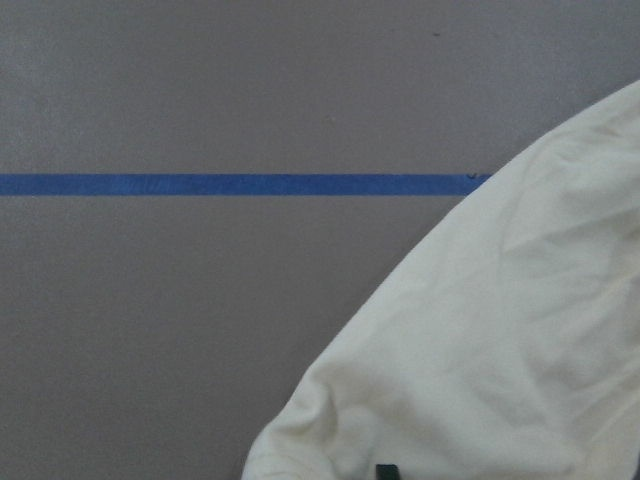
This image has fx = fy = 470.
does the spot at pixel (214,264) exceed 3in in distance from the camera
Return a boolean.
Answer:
True
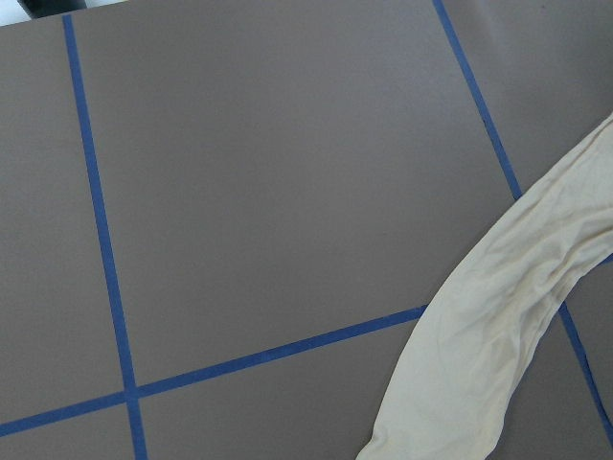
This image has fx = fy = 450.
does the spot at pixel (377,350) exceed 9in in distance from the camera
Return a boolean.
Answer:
True
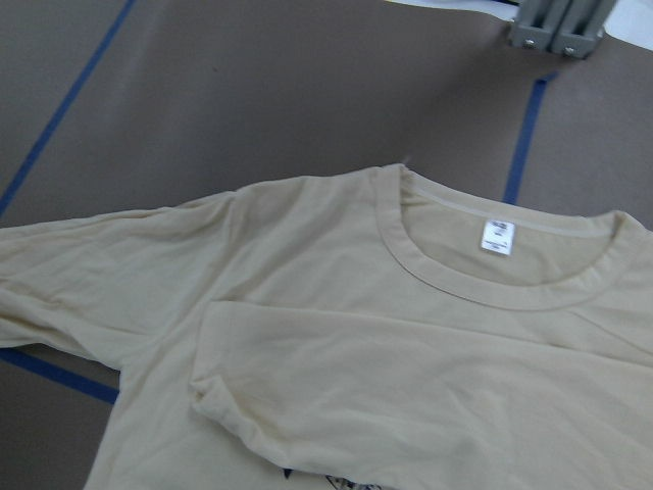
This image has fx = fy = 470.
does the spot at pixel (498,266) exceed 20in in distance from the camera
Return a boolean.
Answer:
False
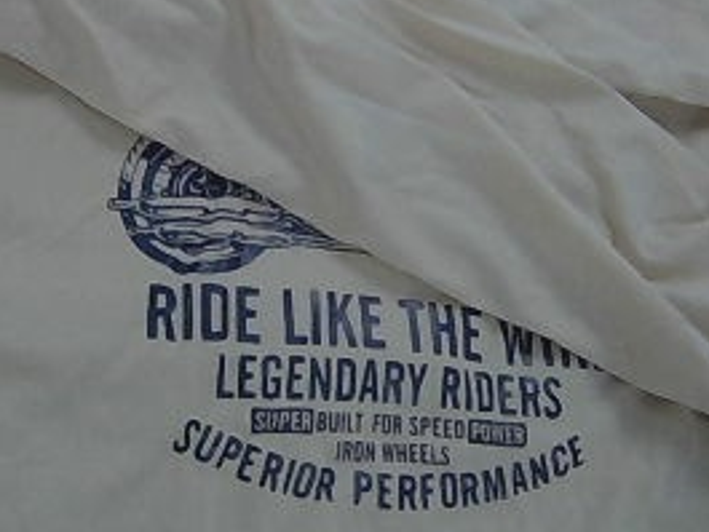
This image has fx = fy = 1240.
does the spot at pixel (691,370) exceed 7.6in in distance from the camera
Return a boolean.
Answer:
True
